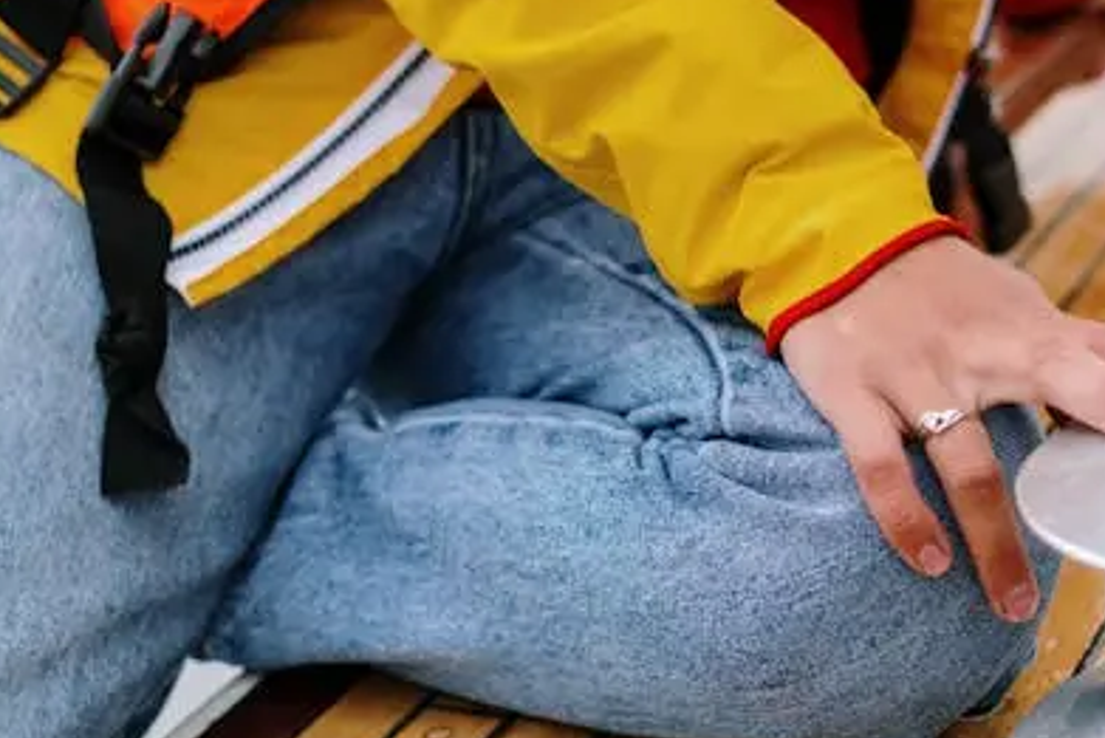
Prompt: Can I get the width of the black webbing strap at column 137, row 244? Reply in plain English.
Response: The real width of the black webbing strap at column 137, row 244 is roughly 0.03 m.

Prompt: Could you tell me how far apart the plastic buckle at column 154, row 83 and the black webbing strap at column 137, row 244 really are? Reply in plain English.
Response: Measured point to point, the plastic buckle at column 154, row 83 and the black webbing strap at column 137, row 244 are 0.06 m apart.

Prompt: What is the depth value of the black webbing strap at column 137, row 244? Reply in plain English.
Response: The black webbing strap at column 137, row 244 has a depth from the camera of 1.35 m.

Prompt: Along the viewing direction, how far away is the plastic buckle at column 154, row 83? Reply in plain English.
Response: The camera sees the plastic buckle at column 154, row 83 at a depth of 1.34 m.

